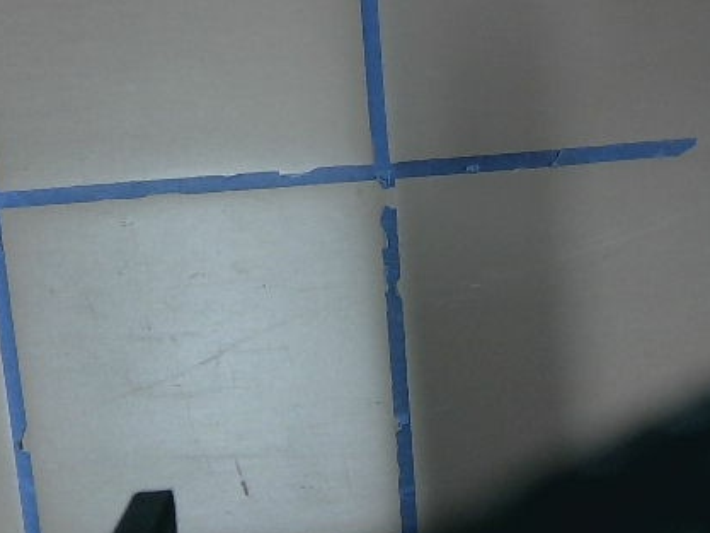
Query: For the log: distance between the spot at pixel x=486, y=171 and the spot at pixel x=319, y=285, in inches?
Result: about 4.8 in
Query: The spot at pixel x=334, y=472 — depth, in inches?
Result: about 19.9 in
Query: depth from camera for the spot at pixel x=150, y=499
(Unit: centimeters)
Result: about 14.6 cm
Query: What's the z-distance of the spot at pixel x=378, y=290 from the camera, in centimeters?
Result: about 48.1 cm
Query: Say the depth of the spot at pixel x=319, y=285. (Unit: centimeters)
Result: about 48.0 cm
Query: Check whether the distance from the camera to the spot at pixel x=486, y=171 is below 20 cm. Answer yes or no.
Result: no
